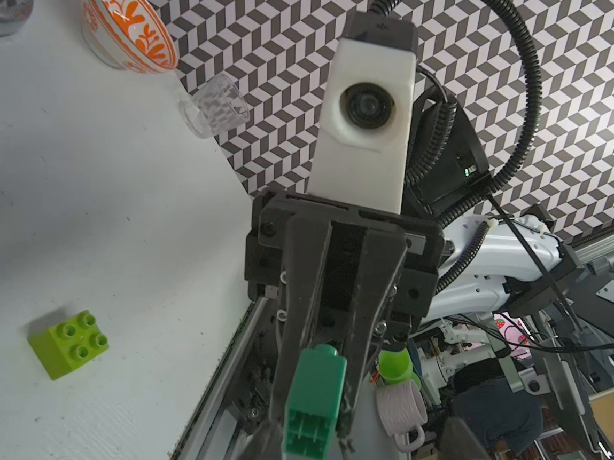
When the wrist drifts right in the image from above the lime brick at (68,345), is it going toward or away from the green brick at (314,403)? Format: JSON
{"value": "toward"}
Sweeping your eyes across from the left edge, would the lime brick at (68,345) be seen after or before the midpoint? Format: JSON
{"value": "before"}
